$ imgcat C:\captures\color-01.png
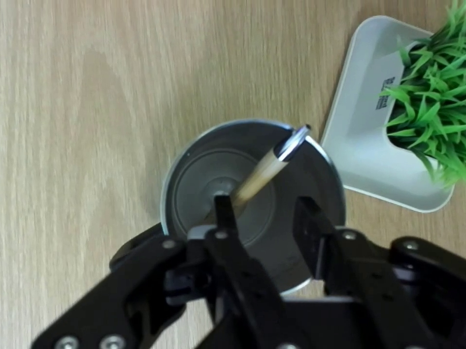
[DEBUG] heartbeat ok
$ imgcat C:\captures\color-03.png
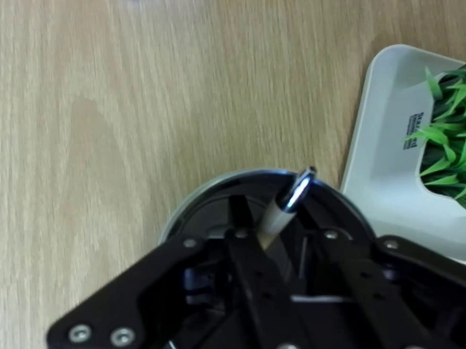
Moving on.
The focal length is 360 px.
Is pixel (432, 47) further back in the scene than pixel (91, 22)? Yes
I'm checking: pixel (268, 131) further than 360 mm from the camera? No
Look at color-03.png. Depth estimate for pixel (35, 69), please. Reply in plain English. Pixel (35, 69) sits 225 mm from the camera.
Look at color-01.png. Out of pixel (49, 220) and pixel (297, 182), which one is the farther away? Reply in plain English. Depth comparison of pixel (49, 220) and pixel (297, 182): the farther is pixel (49, 220).
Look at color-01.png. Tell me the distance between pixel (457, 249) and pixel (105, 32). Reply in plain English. The actual distance between pixel (457, 249) and pixel (105, 32) is close to 325 mm.
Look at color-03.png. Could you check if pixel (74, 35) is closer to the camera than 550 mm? Yes
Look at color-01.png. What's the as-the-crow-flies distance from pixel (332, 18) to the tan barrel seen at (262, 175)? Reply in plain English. The estimated distance from the tan barrel seen at (262, 175) to pixel (332, 18) is 174 mm.
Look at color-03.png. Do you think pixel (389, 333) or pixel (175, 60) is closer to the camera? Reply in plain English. Between pixel (389, 333) and pixel (175, 60), the one that comes first in depth is pixel (389, 333).
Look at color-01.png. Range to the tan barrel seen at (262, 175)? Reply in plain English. Seen from the camera, the tan barrel seen at (262, 175) lies at a depth of 183 mm.
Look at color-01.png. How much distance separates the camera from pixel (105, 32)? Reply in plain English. The depth of pixel (105, 32) is 255 mm.
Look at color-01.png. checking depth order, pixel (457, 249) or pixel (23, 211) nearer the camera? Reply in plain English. When pixel (457, 249) and pixel (23, 211) are compared by distance to the camera, the closer is pixel (23, 211).
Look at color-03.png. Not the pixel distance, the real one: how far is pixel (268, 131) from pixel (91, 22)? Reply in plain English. The distance separating pixel (268, 131) and pixel (91, 22) is roughly 140 mm.
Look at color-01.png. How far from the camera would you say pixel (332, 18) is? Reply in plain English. From where the picture was taken, pixel (332, 18) is about 289 mm away.
